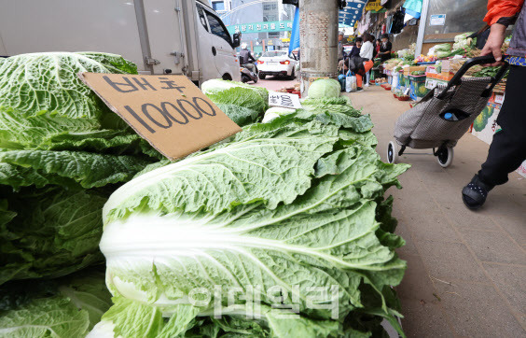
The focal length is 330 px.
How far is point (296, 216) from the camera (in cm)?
54.5
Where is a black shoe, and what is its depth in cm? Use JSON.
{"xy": [476, 193], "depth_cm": 136.6}
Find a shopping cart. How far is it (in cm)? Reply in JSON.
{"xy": [444, 114], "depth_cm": 153.8}
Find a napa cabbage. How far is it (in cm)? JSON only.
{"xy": [325, 89], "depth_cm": 158.8}
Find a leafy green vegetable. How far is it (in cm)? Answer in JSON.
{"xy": [232, 84], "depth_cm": 125.1}
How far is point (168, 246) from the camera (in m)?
0.565
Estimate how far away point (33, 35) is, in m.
1.564
